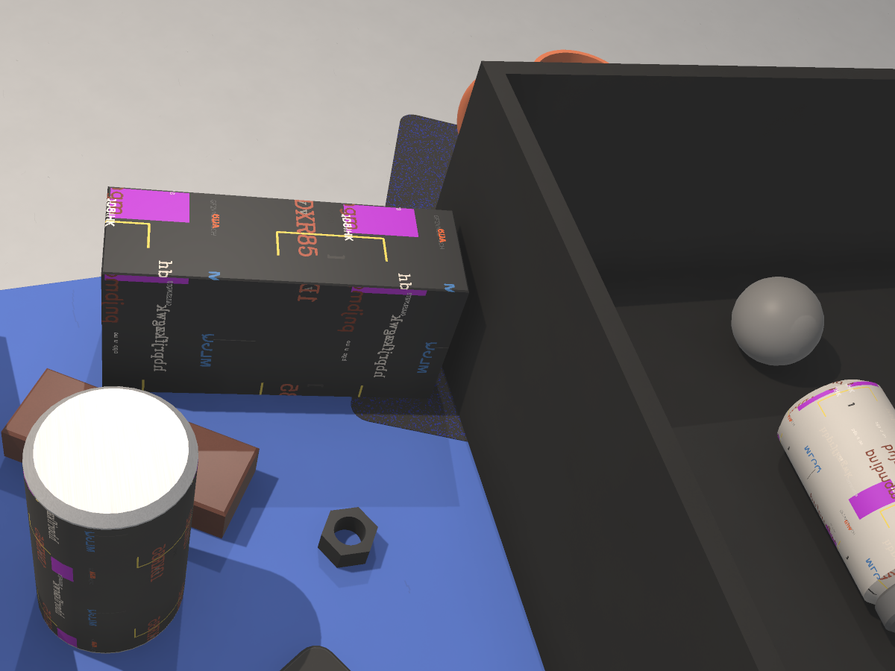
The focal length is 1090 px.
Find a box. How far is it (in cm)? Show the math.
Location: (277, 295)
Edges: (101, 287), (461, 312)
Size in pixels = sqrt((461 - 101)**2 + (312 - 287)**2) = 361 px
Physical size ~ 18.0 cm
Distance from the camera = focal length * physical size / size in pixels = 1090 * 18.0 / 361 = 54.3 cm
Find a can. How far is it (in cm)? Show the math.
Location: (110, 515)
Edges: (28, 520), (191, 520)
Size in pixels = 191 - 28 = 163 px
Physical size ~ 6.2 cm
Distance from the camera = focal length * physical size / size in pixels = 1090 * 6.2 / 163 = 41.5 cm
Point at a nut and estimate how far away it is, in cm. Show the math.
Location: (354, 525)
Edges: (336, 567), (358, 507)
Size in pixels = sqrt((358 - 336)**2 + (567 - 507)**2) = 64 px
Physical size ~ 3.2 cm
Distance from the camera = focal length * physical size / size in pixels = 1090 * 3.2 / 64 = 54.5 cm
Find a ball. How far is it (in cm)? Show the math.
Location: (777, 320)
Edges: (732, 320), (823, 320)
Size in pixels = 823 - 732 = 91 px
Physical size ~ 5.5 cm
Distance from the camera = focal length * physical size / size in pixels = 1090 * 5.5 / 91 = 65.9 cm
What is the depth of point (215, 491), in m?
0.53
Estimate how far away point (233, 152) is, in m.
1.64
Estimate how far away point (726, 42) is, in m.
2.17
